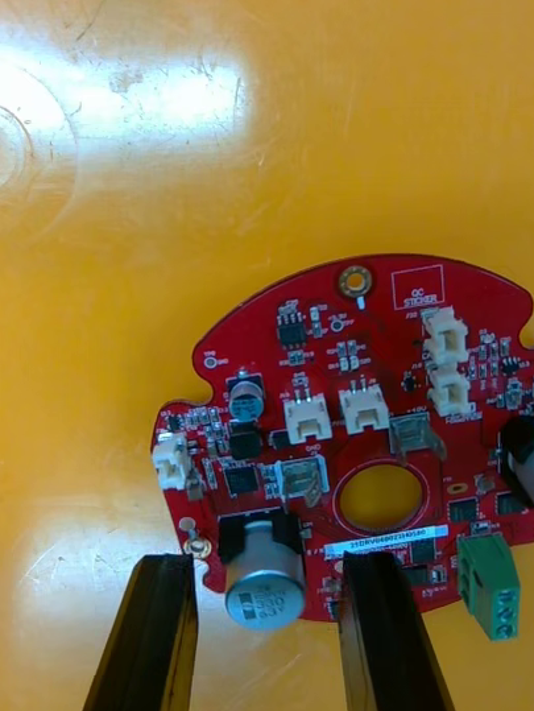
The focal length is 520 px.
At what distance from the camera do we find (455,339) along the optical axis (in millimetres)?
97

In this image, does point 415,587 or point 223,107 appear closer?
point 223,107

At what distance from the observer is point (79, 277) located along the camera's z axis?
0.107 m

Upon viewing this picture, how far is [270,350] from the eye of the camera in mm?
101

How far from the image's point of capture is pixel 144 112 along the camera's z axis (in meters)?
0.099

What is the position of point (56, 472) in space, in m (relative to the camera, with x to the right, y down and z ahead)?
(-0.048, 0.026, 0.119)

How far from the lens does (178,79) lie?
0.098 m

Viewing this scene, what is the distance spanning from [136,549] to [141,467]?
0.021 metres

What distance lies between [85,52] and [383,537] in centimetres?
11.9

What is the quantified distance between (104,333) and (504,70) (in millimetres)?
97

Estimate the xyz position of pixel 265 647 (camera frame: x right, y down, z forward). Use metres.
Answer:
(0.000, 0.072, 0.132)

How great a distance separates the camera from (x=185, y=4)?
0.308 ft

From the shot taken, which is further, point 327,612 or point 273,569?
point 327,612

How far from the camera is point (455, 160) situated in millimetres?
102

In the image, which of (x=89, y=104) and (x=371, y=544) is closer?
(x=89, y=104)

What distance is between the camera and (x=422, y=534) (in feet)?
0.391

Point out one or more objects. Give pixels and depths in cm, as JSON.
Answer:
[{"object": "round red circuit board", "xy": [365, 443], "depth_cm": 10.9}]

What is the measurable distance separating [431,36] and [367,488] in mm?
94
